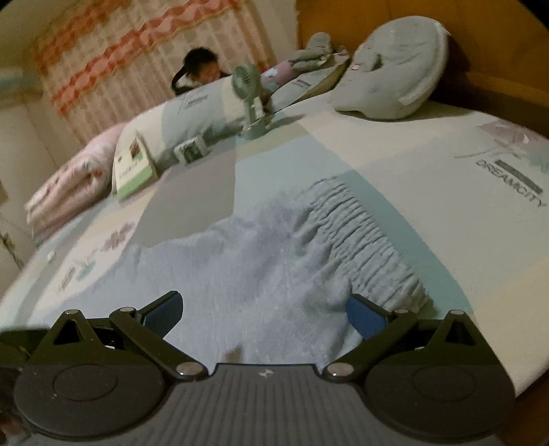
Would you say the point at column 206, row 106 sits under 1 m away from the camera? Return JSON.
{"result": true}
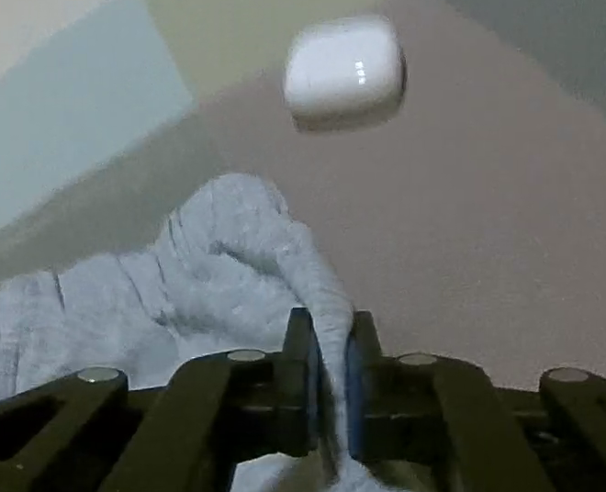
Would you say the point at column 195, row 184 sits under 0.6 m away from the camera? Return JSON.
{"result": true}
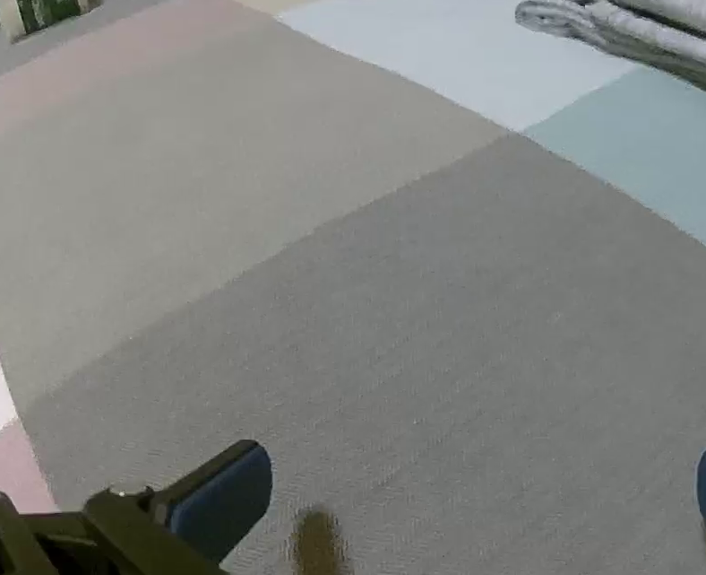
Would you say the point at column 508, row 482 sits under 0.07 m away from the camera? Return JSON.
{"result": false}
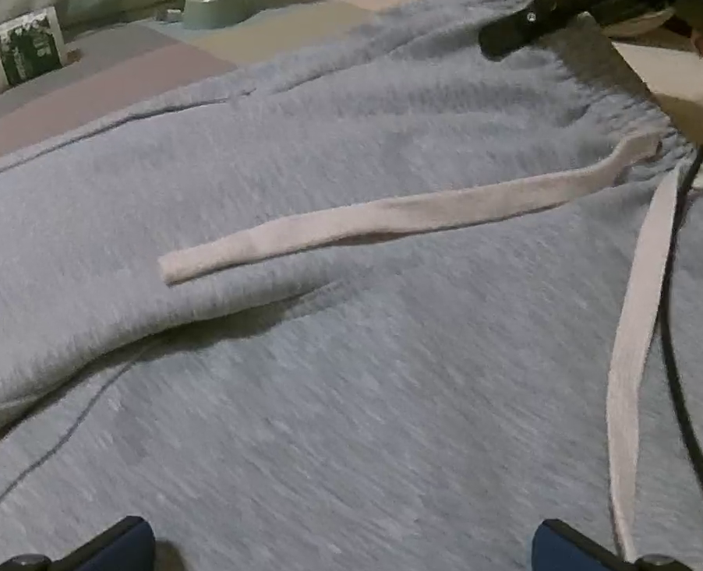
Would you say the point at column 31, row 182 sits under 0.7 m away from the camera? Return JSON.
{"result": true}
